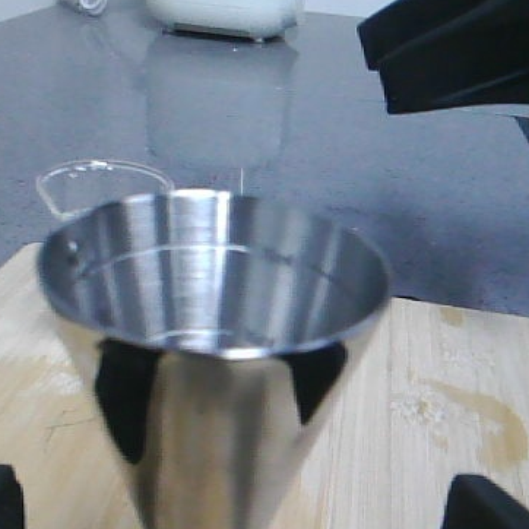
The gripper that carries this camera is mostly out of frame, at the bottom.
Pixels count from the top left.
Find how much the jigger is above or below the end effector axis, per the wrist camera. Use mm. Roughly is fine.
Up by 31 millimetres
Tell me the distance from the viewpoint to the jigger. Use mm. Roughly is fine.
About 118 millimetres
